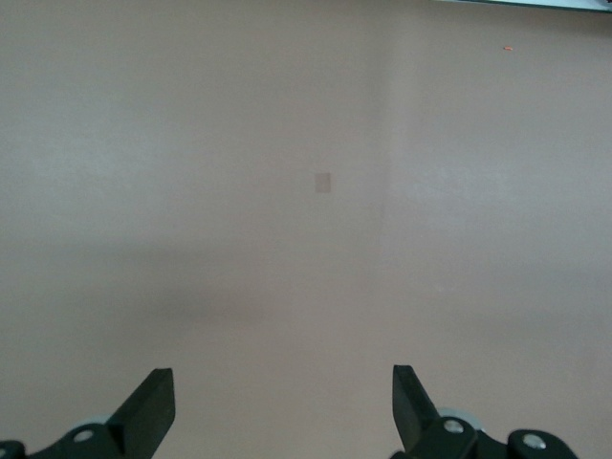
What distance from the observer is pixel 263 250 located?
56.5 cm

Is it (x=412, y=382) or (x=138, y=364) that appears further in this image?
(x=138, y=364)

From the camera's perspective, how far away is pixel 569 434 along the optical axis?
59.6cm

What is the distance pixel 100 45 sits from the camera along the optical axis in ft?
1.76

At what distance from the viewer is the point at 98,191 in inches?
21.82

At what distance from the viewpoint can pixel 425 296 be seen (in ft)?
1.89

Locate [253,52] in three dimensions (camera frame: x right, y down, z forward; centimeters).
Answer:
(-8.1, -26.7, 54.2)

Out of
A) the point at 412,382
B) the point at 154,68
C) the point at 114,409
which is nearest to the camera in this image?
the point at 412,382

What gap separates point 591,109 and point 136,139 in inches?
27.07

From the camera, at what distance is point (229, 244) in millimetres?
564

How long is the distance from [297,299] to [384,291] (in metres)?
0.14

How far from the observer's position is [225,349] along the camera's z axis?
0.58m

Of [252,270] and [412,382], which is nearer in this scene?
[412,382]

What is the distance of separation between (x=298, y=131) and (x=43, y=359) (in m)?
0.53

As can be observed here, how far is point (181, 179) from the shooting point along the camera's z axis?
555 mm

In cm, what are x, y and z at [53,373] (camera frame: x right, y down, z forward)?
(-40.0, 21.8, 57.3)

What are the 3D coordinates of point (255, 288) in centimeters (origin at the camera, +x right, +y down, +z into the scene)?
(-8.2, 8.4, 57.0)

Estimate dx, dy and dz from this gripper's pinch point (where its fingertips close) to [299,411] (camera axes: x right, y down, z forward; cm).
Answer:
(-0.4, 22.1, 42.2)

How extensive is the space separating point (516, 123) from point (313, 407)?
1.774ft

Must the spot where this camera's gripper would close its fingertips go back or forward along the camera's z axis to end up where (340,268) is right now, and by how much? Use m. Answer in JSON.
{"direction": "forward", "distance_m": 0.405}

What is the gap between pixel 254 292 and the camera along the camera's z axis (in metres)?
0.57

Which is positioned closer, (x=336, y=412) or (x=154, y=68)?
(x=154, y=68)

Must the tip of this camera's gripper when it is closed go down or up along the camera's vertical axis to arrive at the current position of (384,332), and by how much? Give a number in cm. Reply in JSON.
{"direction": "down", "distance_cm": 9.2}

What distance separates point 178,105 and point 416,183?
1.228ft

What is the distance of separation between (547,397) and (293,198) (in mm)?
517

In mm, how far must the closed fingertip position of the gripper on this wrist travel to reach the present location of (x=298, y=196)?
413

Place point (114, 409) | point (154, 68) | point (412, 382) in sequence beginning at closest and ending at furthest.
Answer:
point (412, 382), point (154, 68), point (114, 409)
